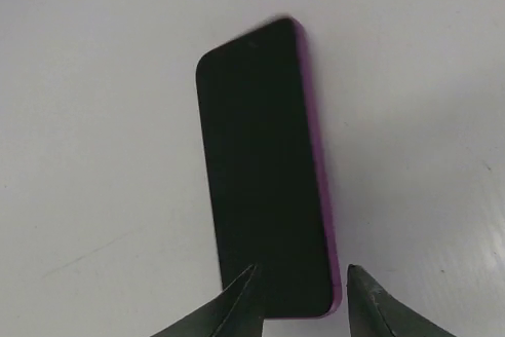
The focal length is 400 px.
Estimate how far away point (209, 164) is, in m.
0.226
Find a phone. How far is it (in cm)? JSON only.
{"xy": [257, 102], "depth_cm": 21.5}
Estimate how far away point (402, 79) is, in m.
0.195
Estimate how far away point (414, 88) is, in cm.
19.3
